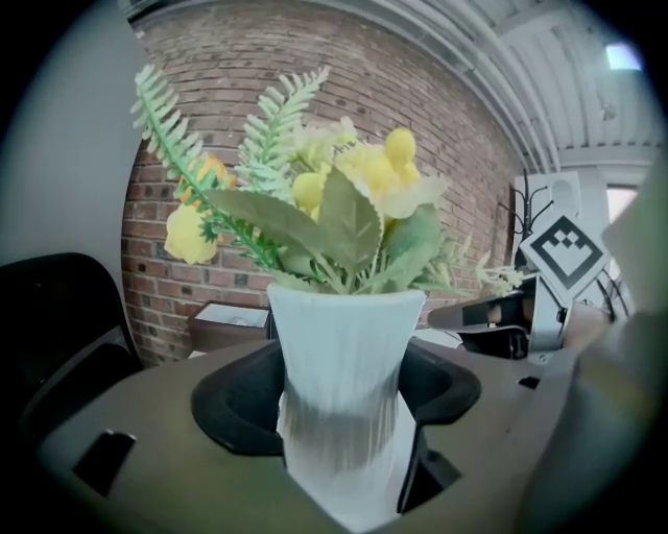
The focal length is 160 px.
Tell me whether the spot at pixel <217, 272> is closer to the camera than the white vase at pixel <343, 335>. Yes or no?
No.
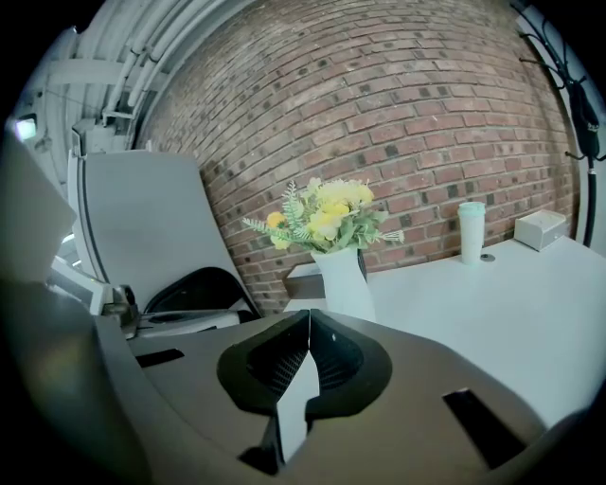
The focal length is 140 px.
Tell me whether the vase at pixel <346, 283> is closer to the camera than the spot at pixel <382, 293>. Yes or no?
Yes.
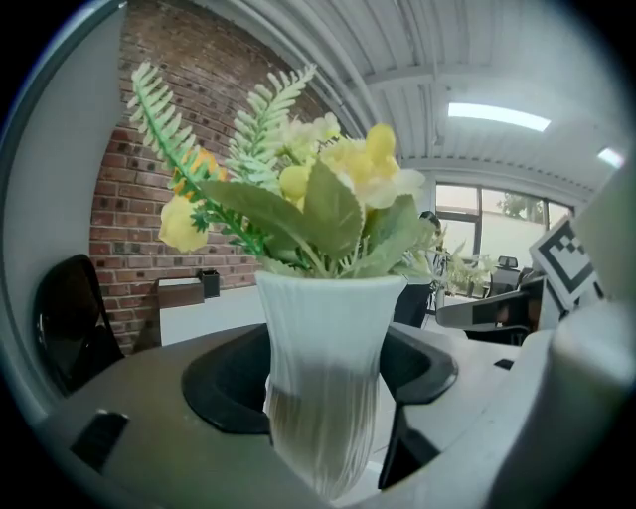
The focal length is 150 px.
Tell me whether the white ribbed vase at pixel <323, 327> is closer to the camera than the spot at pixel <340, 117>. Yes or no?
Yes.
